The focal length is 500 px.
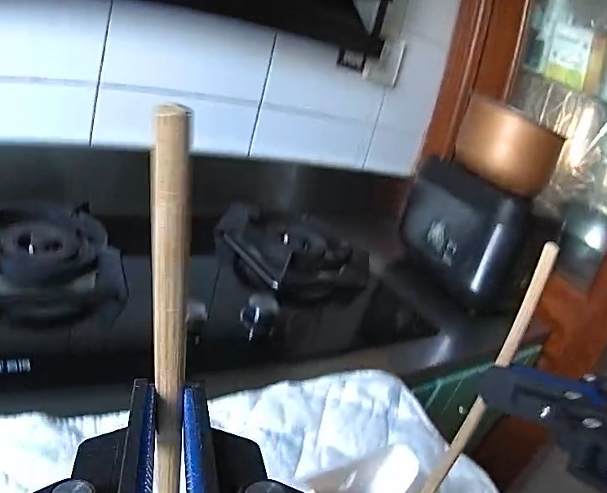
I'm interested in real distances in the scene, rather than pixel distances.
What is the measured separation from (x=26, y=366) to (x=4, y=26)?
54.8 centimetres

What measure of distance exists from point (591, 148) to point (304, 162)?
0.679 m

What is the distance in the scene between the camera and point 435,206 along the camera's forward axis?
97.3 cm

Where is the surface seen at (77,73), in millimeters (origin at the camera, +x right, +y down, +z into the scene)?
(-364, -299, 750)

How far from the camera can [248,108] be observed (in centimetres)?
97.2

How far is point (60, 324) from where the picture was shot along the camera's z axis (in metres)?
0.537

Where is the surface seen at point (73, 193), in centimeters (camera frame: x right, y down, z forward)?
(-39.9, -9.6, 81.4)

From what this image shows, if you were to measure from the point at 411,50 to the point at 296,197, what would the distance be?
1.533 feet

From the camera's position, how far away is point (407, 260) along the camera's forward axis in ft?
3.516

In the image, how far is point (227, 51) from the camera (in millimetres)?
889

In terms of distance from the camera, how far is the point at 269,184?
1.051 m

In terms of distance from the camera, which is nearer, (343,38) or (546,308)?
(343,38)

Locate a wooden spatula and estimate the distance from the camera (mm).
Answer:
(170, 246), 97 mm

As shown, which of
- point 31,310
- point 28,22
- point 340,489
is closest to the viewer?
point 340,489

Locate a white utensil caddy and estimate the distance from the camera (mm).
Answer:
(362, 486), 295 mm

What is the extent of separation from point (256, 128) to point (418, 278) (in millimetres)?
444

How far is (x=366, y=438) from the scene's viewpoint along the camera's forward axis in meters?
0.499

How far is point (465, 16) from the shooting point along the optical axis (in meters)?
1.163

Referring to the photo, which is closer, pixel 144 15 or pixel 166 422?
pixel 166 422
